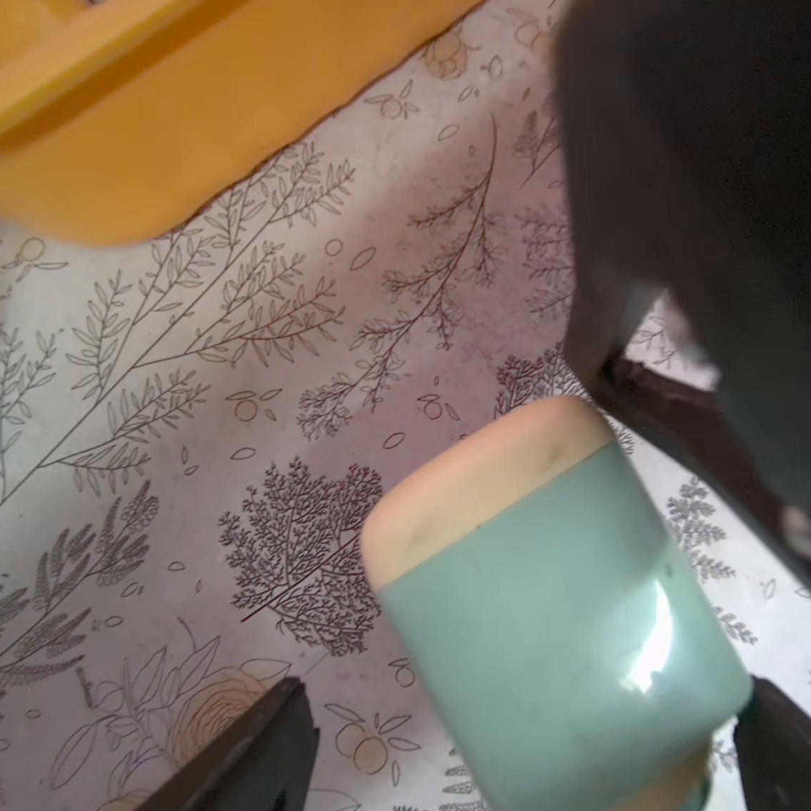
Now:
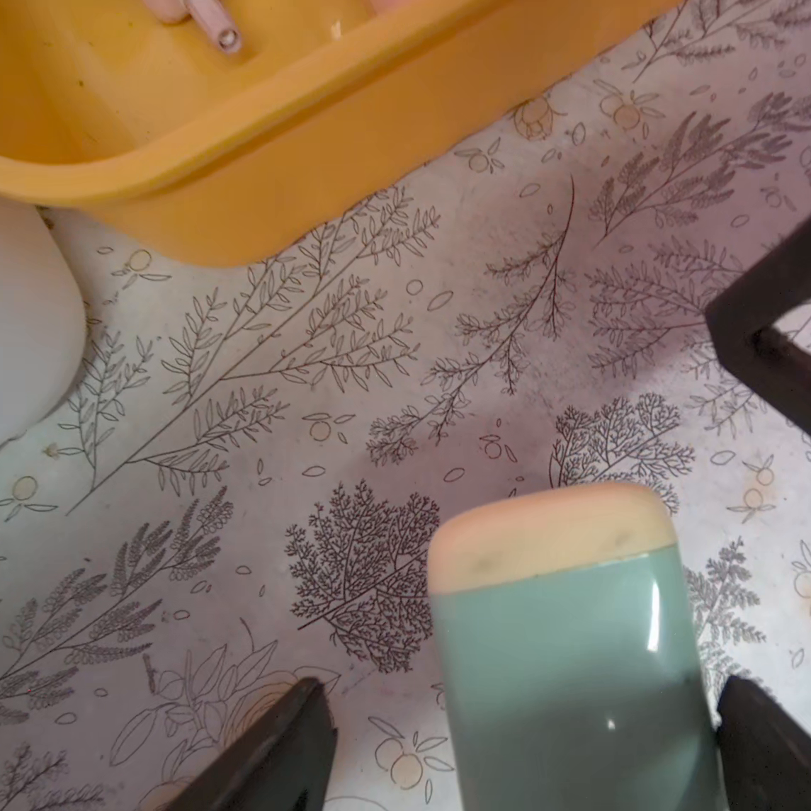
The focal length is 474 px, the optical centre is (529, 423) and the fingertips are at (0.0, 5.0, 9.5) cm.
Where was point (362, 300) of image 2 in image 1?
[278, 267]
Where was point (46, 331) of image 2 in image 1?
out of view
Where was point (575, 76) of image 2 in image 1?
[486, 6]
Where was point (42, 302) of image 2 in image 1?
out of view
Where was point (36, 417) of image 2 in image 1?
out of view
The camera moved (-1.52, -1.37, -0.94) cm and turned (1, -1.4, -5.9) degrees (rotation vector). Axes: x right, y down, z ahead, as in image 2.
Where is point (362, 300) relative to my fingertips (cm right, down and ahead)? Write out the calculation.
Match in image 1: (278, 267)
Lens distortion: small
Corrected for the turn = (278, 267) rotated by (-1, 1.4, 5.9) degrees = (311, 254)
Disparity in x = 311 - 362 = -51 px
Pixels from centre = 311 - 529 = -218 px
Depth = (focal length * move right - pixels from centre * move ahead) / disparity = (474 * (-1.52) - (-218) * (-0.94)) / (-51) = (-720.48 - 204.92) / (-51) = -925.4 / (-51) = 18.1 cm
Right of the camera ≈ -6.4 cm
Down from the camera ≈ -4.4 cm
Offset = (right, down, depth) - fingertips = (-6.4, -4.4, 18.1) - (0.0, 5.0, 9.5) = (-6.4, -9.4, 8.6) cm
Is that point where the fingertips would close? no
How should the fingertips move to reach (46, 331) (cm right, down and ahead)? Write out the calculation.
Match in image 1: out of view, so can't triangulate
Depth by eye ≈ 15.1 cm
Right of the camera = (x - centre x) * depth / focal length = (46 - 529) * 15.1 / 474 = -15.4 cm
Down from the camera = (y - centre y) * depth / focal length = (331 - 423) * 15.1 / 474 = -2.9 cm
Offset = (right, down, depth) - fingertips = (-15.4, -2.9, 15.1) - (0.0, 5.0, 9.5) = (-15.4, -7.9, 5.6) cm
Is that point where the fingertips would close? no
